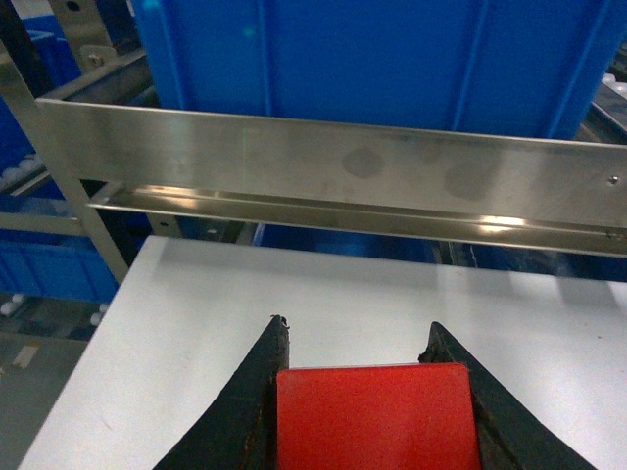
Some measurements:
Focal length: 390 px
quick q: the red magnetic block near (377, 416) farther from cam than the white tabletop near (197, 313)? (yes/no)

No

Tell me the distance from the camera to the spot at (231, 271). Reply in plain English.

Roughly 16.8 inches.

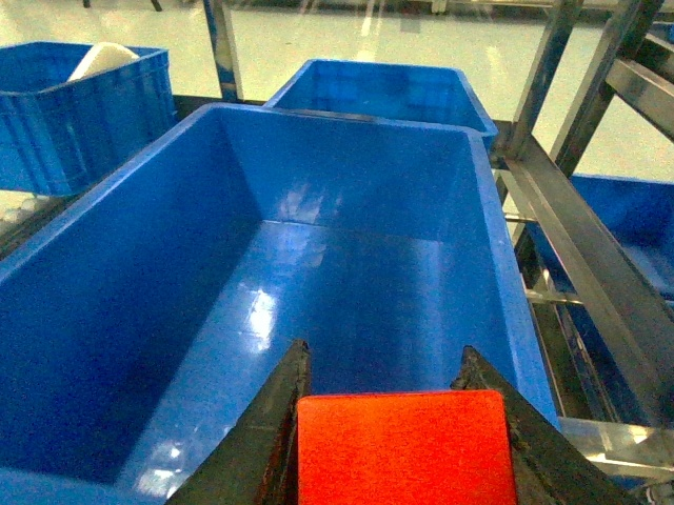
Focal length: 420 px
quick q: the red block near (399, 445) farther from cam than the big blue bin near (317, 264)? (yes/no)

No

Tell me the distance from the camera to the spot at (531, 400). Reply in plain English.

Roughly 8.5 inches.

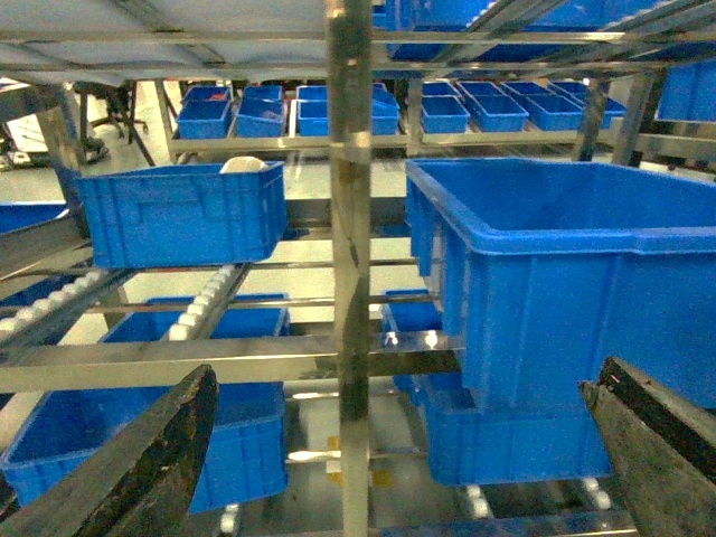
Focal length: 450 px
quick q: the spot at (139, 421) farther from cam than the bin near (559, 291)? (yes/no)

No

Tell me the distance from the camera to the spot at (260, 490). Reply in plain English.

Roughly 31.8 inches.

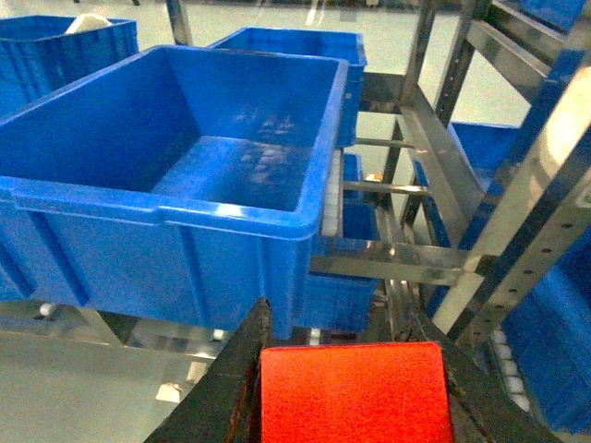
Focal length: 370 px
quick q: the large deep blue bin near (186, 166) farther from cam than the magnetic block near (355, 392)? (yes/no)

Yes

Tell me the distance from the camera to the spot at (392, 105). Reply in plain English.

Roughly 41.4 inches.

